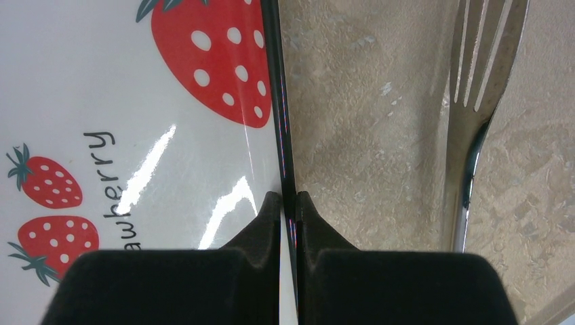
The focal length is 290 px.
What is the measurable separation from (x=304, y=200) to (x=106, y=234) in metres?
0.129

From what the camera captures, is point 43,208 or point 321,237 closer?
point 321,237

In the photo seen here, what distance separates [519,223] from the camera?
161 mm

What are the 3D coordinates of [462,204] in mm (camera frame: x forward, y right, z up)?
(152, 88, -20)

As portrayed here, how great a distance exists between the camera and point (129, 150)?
0.156 m

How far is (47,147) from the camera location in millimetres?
156

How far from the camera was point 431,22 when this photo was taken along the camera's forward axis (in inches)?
5.08

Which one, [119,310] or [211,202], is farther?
[211,202]

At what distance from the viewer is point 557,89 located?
136mm

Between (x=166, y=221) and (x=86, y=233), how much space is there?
0.052 m

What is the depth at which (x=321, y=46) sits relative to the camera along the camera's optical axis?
135 millimetres

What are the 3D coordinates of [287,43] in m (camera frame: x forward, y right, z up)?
(0.136, -0.003, 0.057)

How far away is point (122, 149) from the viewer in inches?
6.12

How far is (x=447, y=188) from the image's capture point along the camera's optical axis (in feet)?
0.506

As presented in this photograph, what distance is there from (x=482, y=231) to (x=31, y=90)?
25.2 cm

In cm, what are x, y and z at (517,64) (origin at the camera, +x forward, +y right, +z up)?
(13.3, 10.4, 4.7)

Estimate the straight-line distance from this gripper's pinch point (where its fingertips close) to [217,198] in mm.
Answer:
44

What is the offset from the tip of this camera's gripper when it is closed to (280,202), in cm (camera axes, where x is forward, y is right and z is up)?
(-2.0, -0.4, 0.0)

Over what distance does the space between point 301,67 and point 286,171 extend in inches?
2.01

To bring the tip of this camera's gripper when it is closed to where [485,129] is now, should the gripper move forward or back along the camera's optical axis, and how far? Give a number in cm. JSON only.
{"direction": "back", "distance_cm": 3.8}

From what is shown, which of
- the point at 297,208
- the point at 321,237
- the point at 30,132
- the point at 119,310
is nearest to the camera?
the point at 119,310

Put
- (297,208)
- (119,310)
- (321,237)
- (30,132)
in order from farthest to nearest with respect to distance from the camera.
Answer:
1. (30,132)
2. (297,208)
3. (321,237)
4. (119,310)

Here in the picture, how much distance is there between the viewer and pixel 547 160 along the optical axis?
0.148 metres

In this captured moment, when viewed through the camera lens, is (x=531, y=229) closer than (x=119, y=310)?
No

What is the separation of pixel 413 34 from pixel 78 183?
0.192 metres

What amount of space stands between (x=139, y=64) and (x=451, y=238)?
190 mm

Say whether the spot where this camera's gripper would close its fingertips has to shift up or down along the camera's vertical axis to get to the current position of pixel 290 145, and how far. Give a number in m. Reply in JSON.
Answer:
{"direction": "up", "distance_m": 0.027}
